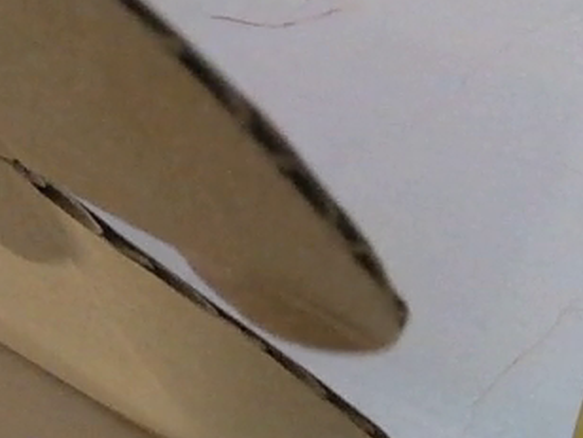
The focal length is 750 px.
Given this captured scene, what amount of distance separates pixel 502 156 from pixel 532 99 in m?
0.03

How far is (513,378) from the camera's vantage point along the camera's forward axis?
265 mm

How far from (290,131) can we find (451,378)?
0.12 meters

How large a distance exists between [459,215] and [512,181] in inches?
0.99

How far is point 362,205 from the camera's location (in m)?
0.29

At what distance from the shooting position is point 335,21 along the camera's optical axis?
330 mm

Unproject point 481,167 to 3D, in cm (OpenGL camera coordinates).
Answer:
(7.4, 2.1, -29.5)

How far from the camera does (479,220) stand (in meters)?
0.29

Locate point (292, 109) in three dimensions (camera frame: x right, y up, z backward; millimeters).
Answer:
(0, 47, -316)

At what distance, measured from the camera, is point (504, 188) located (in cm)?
29.1

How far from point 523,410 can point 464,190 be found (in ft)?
0.27

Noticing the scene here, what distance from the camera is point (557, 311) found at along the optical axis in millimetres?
271

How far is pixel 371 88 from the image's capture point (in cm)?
31.5

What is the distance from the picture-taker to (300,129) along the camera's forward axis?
0.31 metres

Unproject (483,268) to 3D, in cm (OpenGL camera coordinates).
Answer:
(7.0, -1.8, -28.0)

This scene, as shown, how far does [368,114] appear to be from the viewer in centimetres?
31.0
